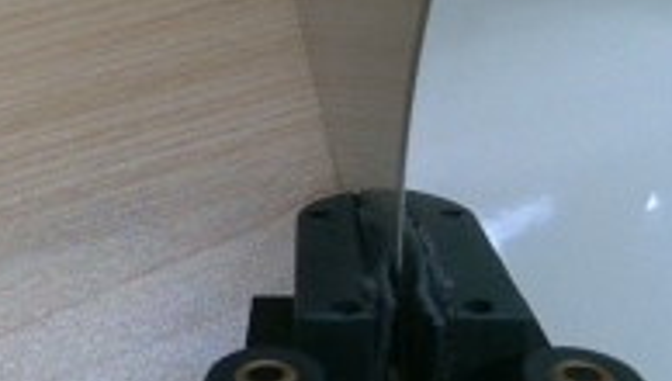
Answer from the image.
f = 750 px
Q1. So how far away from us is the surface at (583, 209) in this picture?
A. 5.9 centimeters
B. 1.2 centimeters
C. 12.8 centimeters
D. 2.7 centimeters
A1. C. 12.8 centimeters

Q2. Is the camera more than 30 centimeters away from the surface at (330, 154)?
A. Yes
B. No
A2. B. No

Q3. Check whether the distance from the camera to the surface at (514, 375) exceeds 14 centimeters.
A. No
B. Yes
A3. A. No

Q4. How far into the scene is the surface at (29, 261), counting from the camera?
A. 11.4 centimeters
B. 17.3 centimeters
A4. A. 11.4 centimeters

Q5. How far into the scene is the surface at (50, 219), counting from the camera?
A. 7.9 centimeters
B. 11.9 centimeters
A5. B. 11.9 centimeters

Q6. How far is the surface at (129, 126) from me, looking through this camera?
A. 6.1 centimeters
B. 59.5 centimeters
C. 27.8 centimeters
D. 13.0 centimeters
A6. D. 13.0 centimeters

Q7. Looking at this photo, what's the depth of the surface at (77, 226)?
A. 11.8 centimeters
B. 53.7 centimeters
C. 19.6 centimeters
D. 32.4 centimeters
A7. A. 11.8 centimeters

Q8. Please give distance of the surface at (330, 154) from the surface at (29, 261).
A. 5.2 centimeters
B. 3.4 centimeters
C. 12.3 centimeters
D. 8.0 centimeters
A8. A. 5.2 centimeters

